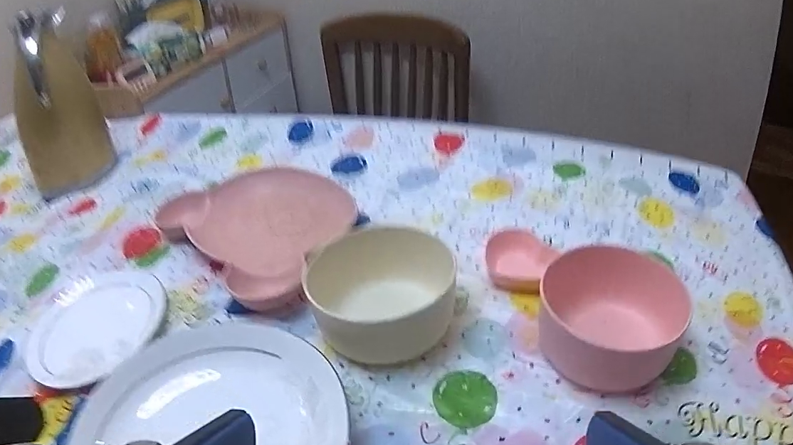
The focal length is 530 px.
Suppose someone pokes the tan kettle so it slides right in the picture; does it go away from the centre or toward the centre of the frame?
toward the centre
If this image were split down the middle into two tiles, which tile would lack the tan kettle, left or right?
right
